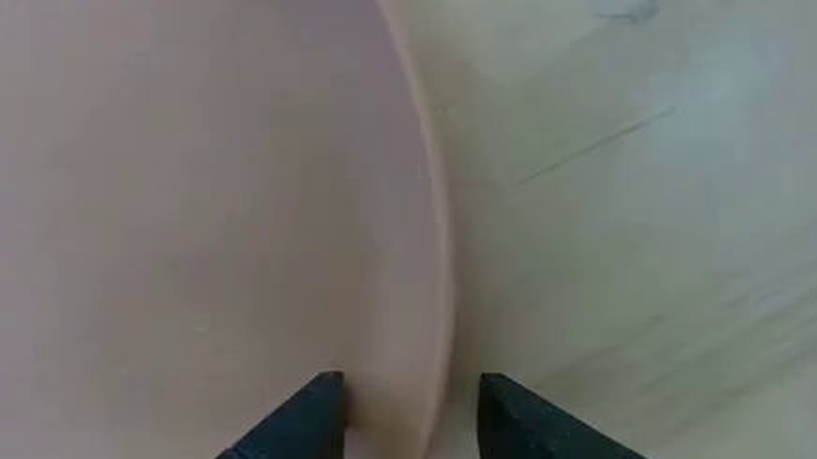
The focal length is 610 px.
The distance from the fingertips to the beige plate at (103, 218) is 65 mm.
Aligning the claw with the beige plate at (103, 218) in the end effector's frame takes 57 mm to the left and 31 mm up.
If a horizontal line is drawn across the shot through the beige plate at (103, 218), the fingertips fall below it.
